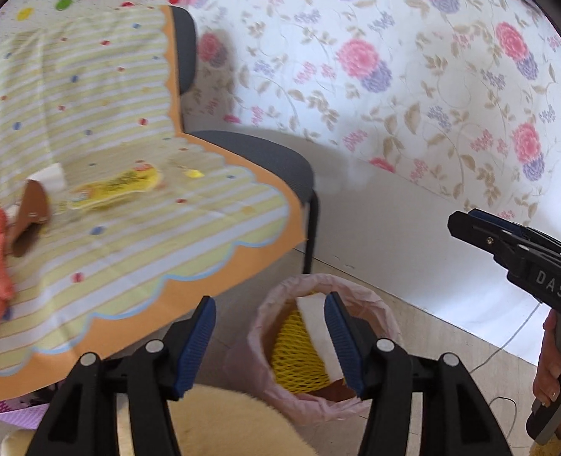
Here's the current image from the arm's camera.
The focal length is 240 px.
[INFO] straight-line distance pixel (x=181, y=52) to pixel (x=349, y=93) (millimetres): 413
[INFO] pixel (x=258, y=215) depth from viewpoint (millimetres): 254
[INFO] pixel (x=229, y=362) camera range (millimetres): 374
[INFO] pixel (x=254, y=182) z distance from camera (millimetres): 295
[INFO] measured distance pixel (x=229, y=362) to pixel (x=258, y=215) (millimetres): 289
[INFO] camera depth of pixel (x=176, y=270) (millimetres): 189
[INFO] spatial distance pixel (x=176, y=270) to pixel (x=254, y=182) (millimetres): 153
